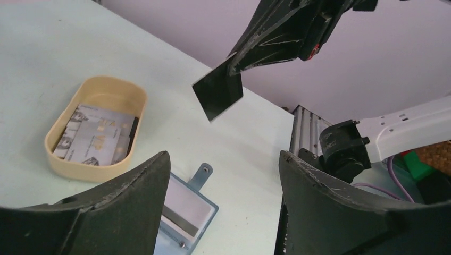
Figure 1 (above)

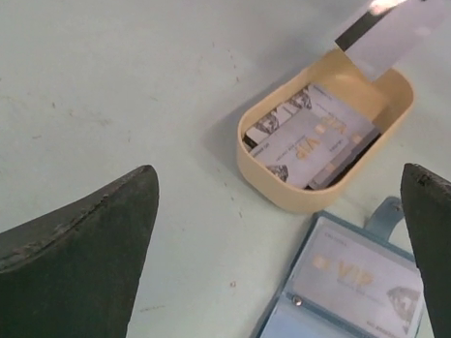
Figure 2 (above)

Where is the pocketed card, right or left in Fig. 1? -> left
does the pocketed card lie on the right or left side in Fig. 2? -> right
